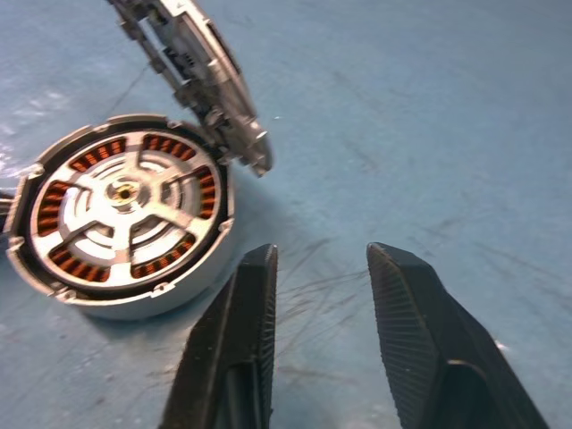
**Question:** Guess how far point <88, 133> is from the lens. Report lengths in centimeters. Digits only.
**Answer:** 17.2

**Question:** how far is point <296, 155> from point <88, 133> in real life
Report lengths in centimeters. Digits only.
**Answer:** 11.0

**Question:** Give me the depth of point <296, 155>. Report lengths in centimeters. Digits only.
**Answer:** 21.1

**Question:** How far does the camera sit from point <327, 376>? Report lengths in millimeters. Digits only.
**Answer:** 152

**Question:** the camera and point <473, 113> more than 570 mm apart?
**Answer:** Nope.

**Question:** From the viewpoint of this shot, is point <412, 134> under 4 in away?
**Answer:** Nope.

